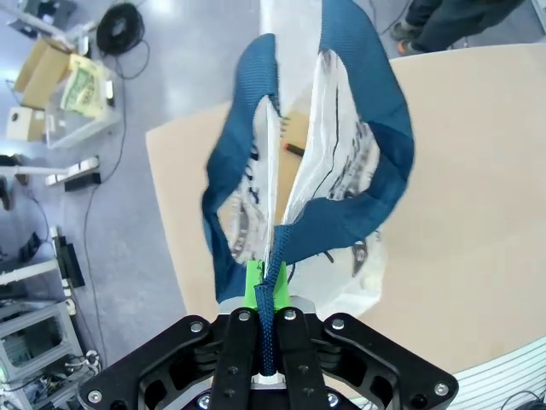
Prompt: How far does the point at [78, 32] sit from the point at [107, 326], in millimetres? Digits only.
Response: 1910

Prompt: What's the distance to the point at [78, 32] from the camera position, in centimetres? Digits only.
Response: 147.5

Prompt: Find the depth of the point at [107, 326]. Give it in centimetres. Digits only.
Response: 170.4

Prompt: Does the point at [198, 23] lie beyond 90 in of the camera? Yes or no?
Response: No

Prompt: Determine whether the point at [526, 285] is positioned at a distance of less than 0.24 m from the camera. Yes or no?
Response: No

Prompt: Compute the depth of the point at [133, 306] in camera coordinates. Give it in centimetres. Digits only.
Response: 163.7

